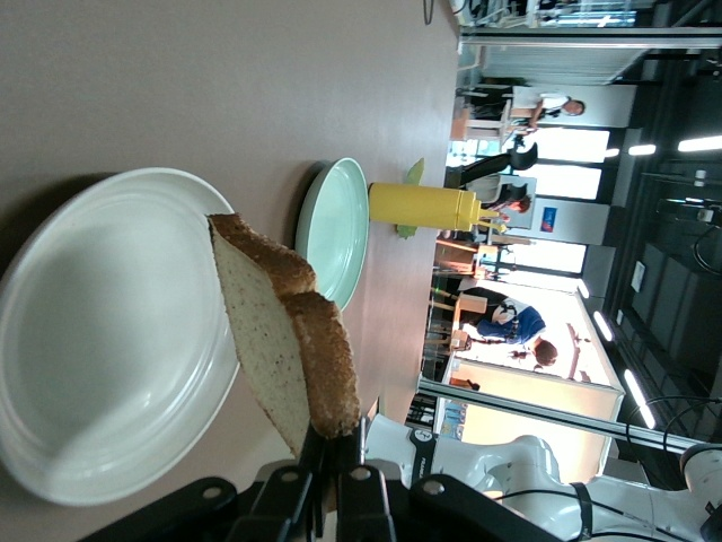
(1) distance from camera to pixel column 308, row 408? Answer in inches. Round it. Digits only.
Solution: 6
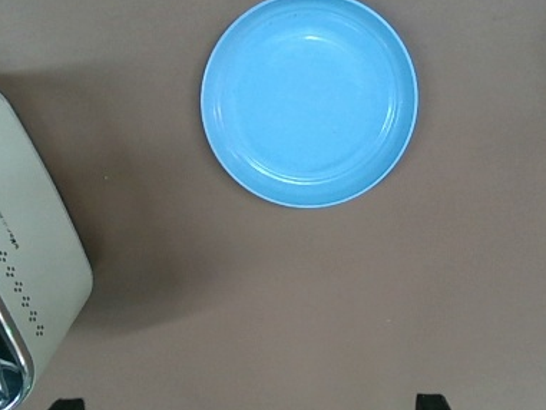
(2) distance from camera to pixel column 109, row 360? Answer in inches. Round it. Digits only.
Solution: 24
